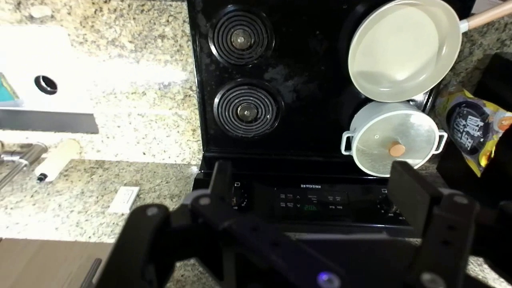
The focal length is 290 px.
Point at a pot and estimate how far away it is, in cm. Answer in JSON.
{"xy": [393, 134], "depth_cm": 87.3}
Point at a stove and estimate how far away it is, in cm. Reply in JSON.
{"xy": [280, 98], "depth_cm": 93.0}
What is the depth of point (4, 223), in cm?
91.6
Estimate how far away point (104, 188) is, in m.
1.059
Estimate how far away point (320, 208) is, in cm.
92.4
